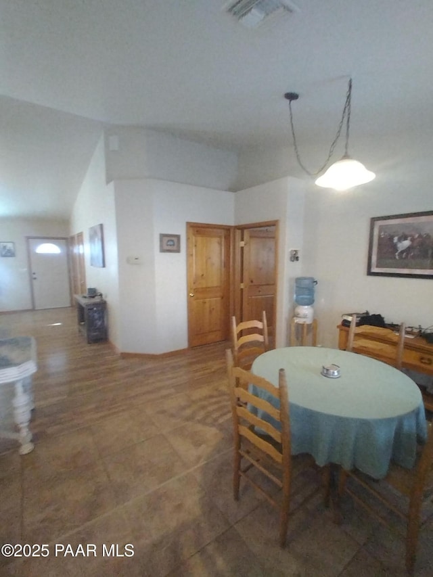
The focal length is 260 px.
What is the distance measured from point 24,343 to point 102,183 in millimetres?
2780

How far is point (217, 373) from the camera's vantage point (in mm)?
3367

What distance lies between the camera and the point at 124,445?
83.0 inches

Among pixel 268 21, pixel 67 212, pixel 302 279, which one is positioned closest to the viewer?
pixel 268 21

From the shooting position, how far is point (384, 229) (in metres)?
2.98

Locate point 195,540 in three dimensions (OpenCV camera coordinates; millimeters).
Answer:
(-115, 1358, 1413)

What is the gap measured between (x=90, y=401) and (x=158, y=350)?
4.04 feet

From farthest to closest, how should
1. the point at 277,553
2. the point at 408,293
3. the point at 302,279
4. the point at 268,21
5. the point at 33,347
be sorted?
the point at 302,279 → the point at 408,293 → the point at 33,347 → the point at 268,21 → the point at 277,553

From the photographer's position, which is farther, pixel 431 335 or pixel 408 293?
pixel 408 293

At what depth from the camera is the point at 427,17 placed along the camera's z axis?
5.21ft

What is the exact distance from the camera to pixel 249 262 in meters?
4.53

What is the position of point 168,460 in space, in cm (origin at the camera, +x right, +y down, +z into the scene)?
(-36, 128, 195)

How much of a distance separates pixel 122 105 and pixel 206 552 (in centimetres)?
381

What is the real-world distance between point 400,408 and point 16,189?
6770 millimetres

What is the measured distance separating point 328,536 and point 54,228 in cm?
828

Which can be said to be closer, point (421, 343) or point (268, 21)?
point (268, 21)

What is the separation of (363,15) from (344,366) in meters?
2.22

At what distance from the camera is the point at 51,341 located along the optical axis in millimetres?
4629

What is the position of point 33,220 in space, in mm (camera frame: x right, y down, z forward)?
(-4849, -1793, 6957)

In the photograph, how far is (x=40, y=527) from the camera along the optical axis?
1479 millimetres

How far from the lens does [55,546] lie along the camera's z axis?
1393mm

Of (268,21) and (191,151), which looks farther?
(191,151)

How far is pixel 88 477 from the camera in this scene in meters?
1.81
